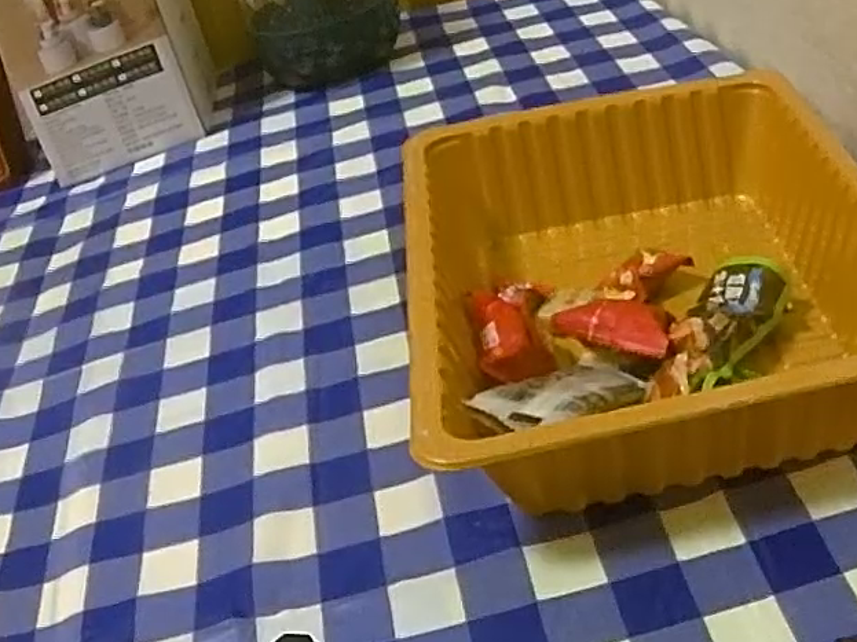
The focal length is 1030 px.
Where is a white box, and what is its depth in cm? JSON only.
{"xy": [90, 11], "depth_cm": 67.9}
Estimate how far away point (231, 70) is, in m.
0.872
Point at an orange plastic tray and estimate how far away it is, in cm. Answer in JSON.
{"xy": [724, 167], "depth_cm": 57.4}
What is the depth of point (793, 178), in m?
0.517
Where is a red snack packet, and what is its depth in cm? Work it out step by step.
Location: (632, 329)
Opposite edges: (566, 310), (666, 336)
Span in the image = √((666 − 566)² + (336 − 310)²) = 103 px
Actual span ≈ 4.6 cm
Depth = focal length × actual span / span in the image = 1030 × 4.6 / 103 = 46.0 cm
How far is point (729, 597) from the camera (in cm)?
37.0
